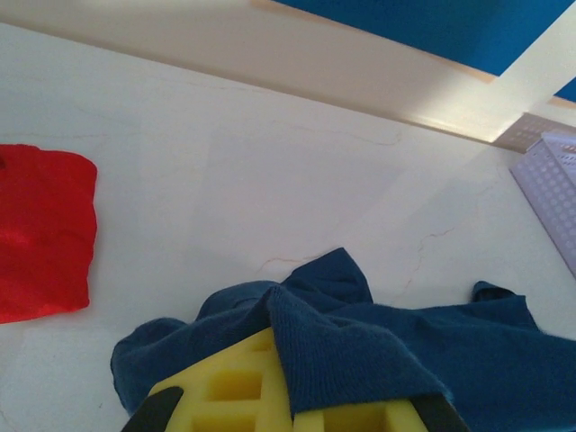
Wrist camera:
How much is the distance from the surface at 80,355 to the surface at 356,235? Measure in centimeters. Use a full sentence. In the real scene, the surface at 80,355 and the surface at 356,235 are separated by 32.4 cm, point to point.
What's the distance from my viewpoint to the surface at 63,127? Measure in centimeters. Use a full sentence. From where the picture was taken, the surface at 63,127 is about 39.5 cm away.
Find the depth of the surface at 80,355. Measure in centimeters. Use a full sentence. The z-distance from the camera to the surface at 80,355 is 29.1 cm.
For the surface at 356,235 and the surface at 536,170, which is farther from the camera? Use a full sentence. In this photo, of the surface at 356,235 and the surface at 536,170, the more distant one is the surface at 536,170.
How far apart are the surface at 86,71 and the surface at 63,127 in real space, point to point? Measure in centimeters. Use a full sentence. Taking depth into account, the surface at 86,71 and the surface at 63,127 are 9.9 cm apart.
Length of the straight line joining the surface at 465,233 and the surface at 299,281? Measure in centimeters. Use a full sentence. The distance from the surface at 465,233 to the surface at 299,281 is 30.2 cm.
